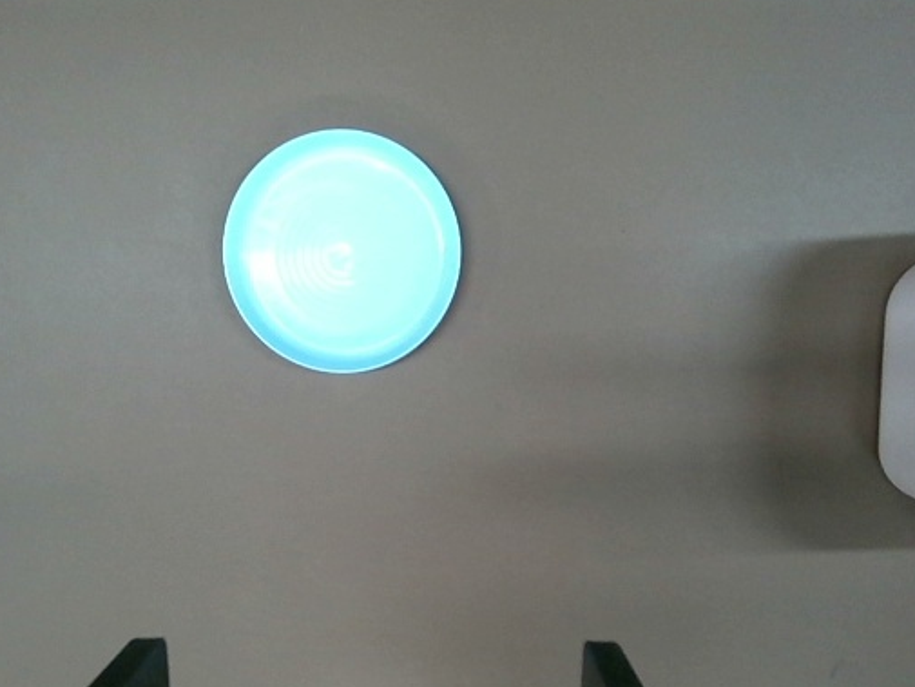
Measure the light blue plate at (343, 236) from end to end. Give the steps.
Physical span ≈ 18.6 cm
Endpoints: (341, 129), (341, 372)
Span in pixels = 372 − 129 = 243 px
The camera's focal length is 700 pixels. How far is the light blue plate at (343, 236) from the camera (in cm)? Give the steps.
Distance = focal length × physical span ÷ span in pixels = 700 × 18.6 ÷ 243 = 53.6 cm
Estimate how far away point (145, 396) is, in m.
0.582
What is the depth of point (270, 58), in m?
0.540
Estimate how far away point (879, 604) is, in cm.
59.5
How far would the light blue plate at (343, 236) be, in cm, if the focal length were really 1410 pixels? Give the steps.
Distance = focal length × physical span ÷ span in pixels = 1410 × 18.6 ÷ 243 = 107.9 cm
